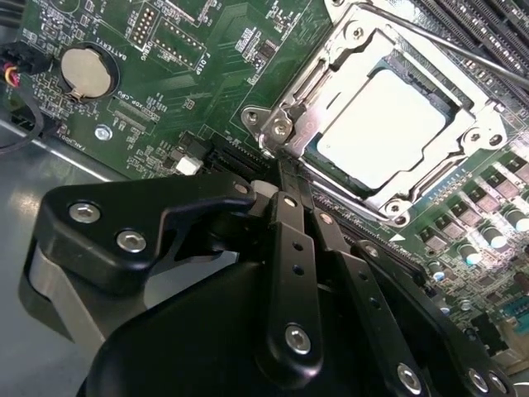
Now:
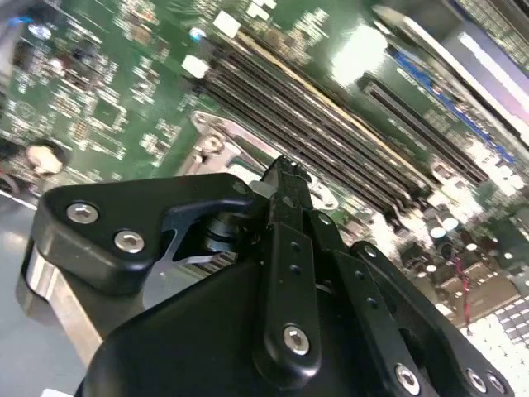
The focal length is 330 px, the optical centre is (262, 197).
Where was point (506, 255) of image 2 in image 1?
out of view
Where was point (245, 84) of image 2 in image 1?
out of view
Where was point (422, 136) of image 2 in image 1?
out of view
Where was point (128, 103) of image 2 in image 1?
out of view
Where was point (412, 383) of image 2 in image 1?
on the gripper
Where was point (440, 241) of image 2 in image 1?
out of view
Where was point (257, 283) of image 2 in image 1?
on the gripper
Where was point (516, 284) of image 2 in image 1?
out of view
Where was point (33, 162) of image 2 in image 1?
[68, 80]
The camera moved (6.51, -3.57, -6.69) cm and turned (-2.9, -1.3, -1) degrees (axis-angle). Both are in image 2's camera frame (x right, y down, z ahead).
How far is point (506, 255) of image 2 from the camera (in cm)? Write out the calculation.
Same point in image 1: out of view, so can't triangulate
Depth by eye: about 20.7 cm
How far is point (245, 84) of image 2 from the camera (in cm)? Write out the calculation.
Same point in image 1: out of view, so can't triangulate
Depth by eye: about 16.6 cm
